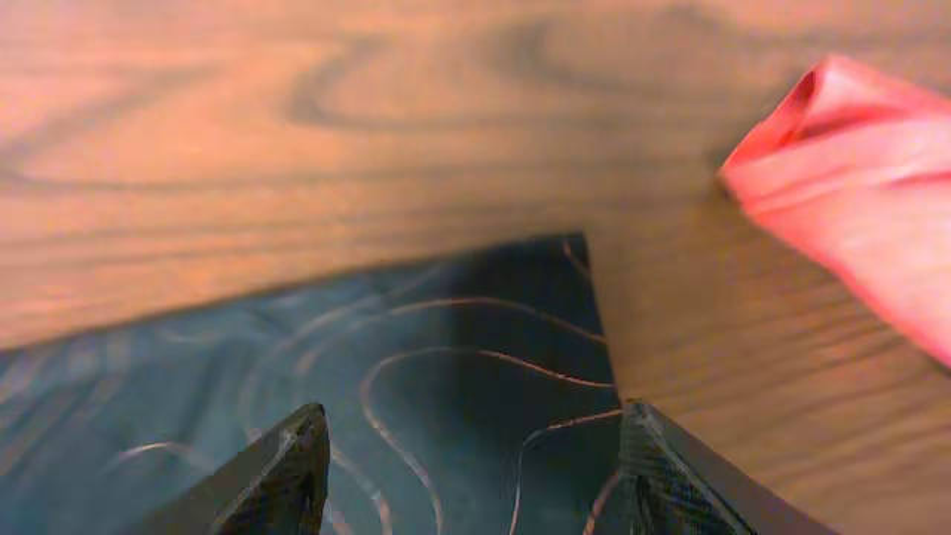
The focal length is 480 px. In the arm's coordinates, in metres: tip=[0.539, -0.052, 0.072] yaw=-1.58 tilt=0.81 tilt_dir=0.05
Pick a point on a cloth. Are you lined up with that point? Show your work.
Cloth: pixel (837, 170)
Going straight down, the gripper lands at: (485, 448)
Gap right in the picture ≈ 0.112 m
Gap up in the picture ≈ 0.081 m
Picture right, in the arm's axes = (cos(yaw), sin(yaw)) = (cos(-1.58), sin(-1.58)) = (-0.009, -1.000)
Picture up, in the arm's axes = (-sin(yaw), cos(yaw)) = (1.000, -0.009)
Move = gap right × picture right + gap up × picture up = 0.112 × (-0.009, -1.000) + 0.081 × (1.000, -0.009) = (0.080, -0.113) m
Goal = tip + move = (0.539, -0.052) + (0.080, -0.113) = (0.619, -0.165) m
Length of the move = √(0.080² + (-0.113)²) = 0.138 m
Lined up (within 0.02 m)? 0.138 ≥ 0.02, so no
